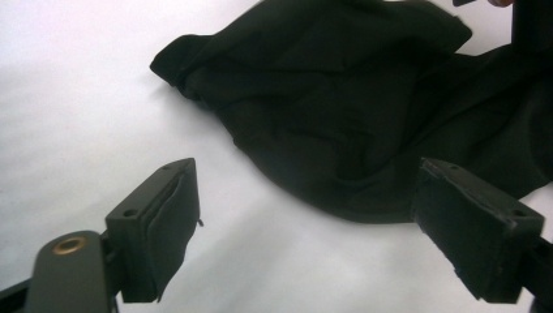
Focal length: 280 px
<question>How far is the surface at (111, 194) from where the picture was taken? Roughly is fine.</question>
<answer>143 mm, roughly.</answer>
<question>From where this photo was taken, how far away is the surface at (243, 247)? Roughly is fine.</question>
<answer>It's about 136 mm away.</answer>
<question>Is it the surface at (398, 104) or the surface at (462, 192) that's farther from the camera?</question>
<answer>That's the surface at (398, 104).</answer>
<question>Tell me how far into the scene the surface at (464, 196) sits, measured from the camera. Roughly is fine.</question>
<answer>The surface at (464, 196) sits about 72 mm away.</answer>
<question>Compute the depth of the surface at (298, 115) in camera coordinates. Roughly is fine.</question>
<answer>166 mm from the camera.</answer>
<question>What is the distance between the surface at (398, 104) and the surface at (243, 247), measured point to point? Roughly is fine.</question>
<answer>127 mm or so.</answer>
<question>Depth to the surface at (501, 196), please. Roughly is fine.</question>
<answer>About 70 mm.</answer>
